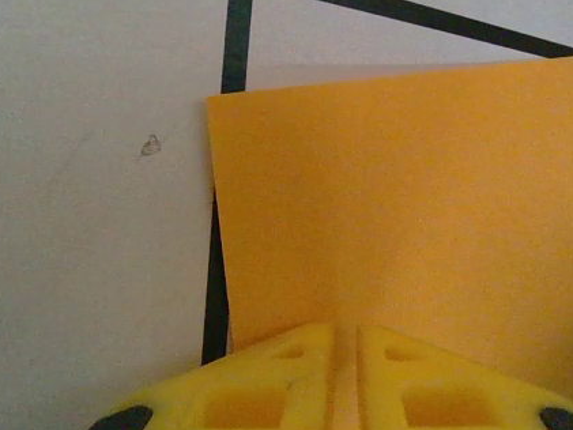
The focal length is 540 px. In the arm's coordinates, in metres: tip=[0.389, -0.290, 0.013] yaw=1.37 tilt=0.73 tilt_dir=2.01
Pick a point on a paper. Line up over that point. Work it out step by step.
Paper: pixel (402, 219)
Spot straight below the gripper: (335, 345)
Gap right in the image ≈ 0.014 m
Gap up in the image ≈ 0.020 m
Image right, in the arm's axes = (cos(yaw), sin(yaw)) = (cos(1.37), sin(1.37)) = (0.199, 0.980)
Image up, in the arm's axes = (-sin(yaw), cos(yaw)) = (-0.980, 0.199)
Move = gap right * image right + gap up * image up = 0.014 * (0.199, 0.980) + 0.020 * (-0.980, 0.199) = (-0.017, 0.018) m
New position = tip + move = (0.389, -0.290) + (-0.017, 0.018) = (0.372, -0.272) m
Length of the move = sqrt((-0.017)^2 + 0.018^2) = 0.025 m
Already lined up (within 0.02 m)? 0.025 >= 0.02, so no
